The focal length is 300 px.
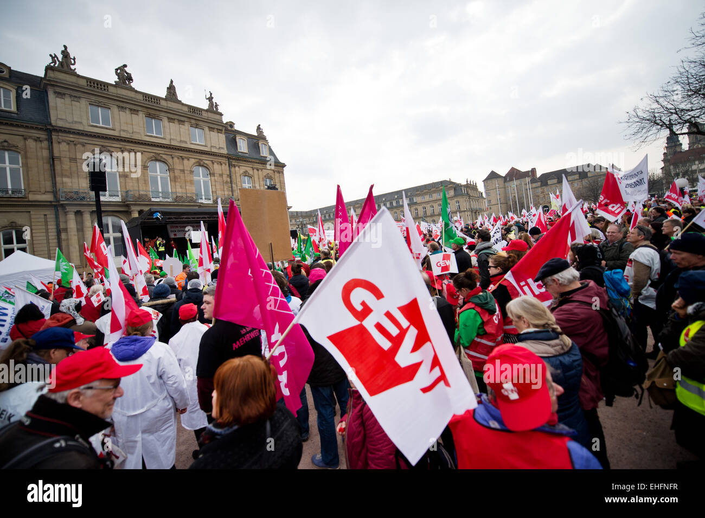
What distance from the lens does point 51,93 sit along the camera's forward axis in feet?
68.7

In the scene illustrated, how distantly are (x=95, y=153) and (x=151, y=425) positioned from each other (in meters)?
28.1

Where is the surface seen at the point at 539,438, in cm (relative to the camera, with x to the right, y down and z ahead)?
(86, 83, 136)

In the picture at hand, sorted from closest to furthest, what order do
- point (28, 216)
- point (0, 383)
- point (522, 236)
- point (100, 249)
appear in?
point (0, 383), point (522, 236), point (100, 249), point (28, 216)

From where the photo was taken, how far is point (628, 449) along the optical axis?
2.93 meters

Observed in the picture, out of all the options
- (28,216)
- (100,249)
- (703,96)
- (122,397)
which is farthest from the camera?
(28,216)

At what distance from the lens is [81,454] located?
52.7 inches

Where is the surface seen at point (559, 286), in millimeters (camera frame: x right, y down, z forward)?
(1839, 245, 2627)

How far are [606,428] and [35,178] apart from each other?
30717mm

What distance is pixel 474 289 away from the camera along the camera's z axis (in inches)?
123

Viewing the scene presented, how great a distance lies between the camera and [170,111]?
88.4ft

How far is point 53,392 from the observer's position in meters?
1.58

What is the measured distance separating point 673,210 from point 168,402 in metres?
12.5

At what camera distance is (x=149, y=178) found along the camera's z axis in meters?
25.4

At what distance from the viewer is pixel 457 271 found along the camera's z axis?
5676mm

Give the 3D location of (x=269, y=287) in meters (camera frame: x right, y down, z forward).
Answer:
(-0.74, 0.25, 2.63)

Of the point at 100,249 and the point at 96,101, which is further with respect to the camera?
the point at 96,101

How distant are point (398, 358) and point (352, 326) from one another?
0.30 m

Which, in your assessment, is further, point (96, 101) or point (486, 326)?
point (96, 101)

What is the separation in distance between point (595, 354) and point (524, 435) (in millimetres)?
1506

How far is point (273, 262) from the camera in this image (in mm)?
3760

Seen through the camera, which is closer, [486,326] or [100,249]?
[486,326]
